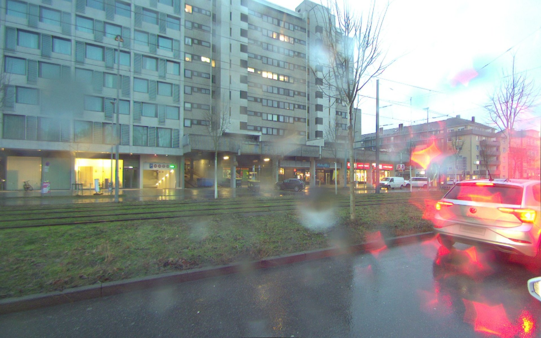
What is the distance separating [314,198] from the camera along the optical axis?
49.4 feet

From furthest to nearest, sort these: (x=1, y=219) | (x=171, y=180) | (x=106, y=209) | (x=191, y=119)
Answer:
(x=191, y=119) > (x=171, y=180) > (x=106, y=209) > (x=1, y=219)

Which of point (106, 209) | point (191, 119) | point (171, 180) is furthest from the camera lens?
point (191, 119)

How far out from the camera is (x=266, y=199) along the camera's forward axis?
580 inches

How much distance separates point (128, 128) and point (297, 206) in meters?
29.2

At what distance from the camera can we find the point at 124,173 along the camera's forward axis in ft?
114

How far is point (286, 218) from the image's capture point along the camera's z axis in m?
8.45

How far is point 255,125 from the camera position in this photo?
5483 centimetres

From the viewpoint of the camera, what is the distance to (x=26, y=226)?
664 centimetres

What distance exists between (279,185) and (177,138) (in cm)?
1479

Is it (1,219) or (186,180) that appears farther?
(186,180)

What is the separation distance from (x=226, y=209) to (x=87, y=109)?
29216 mm

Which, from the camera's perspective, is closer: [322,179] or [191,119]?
[191,119]

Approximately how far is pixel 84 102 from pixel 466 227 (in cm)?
3674

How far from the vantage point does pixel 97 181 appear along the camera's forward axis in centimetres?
3324

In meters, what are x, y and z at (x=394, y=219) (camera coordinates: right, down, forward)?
(3.57, 1.36, 8.13)

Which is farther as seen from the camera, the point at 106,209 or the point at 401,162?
the point at 401,162

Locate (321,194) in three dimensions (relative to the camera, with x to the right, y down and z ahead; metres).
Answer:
(3.30, 1.54, 18.62)

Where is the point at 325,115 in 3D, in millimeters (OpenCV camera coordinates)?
(11669, -11700, 61069)

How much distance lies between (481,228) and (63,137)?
36.5 m

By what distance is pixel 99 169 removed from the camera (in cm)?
3340

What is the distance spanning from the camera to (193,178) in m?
47.0

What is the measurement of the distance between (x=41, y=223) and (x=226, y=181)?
1396 inches
